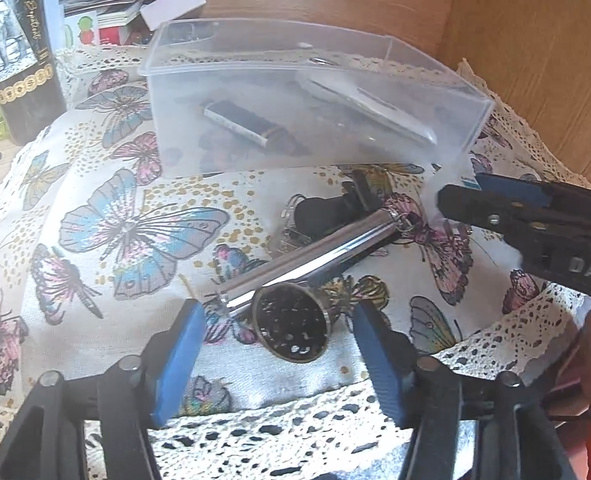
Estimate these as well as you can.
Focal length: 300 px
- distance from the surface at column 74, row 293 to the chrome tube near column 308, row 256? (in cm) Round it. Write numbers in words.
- eleven centimetres
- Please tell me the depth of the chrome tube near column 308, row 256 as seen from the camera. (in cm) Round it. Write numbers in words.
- thirteen centimetres
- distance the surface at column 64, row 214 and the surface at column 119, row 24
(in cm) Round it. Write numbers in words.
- twenty-two centimetres
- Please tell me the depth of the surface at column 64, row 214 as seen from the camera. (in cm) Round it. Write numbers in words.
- thirteen centimetres
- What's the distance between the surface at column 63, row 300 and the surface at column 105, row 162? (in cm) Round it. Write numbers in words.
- eleven centimetres
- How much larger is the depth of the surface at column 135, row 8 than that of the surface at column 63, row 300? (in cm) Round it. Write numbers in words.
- ten centimetres
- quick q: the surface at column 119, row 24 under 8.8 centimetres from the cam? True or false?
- false
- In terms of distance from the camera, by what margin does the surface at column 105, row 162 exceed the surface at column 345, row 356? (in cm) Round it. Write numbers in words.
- five centimetres
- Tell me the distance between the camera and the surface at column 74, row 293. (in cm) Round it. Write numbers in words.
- eleven centimetres
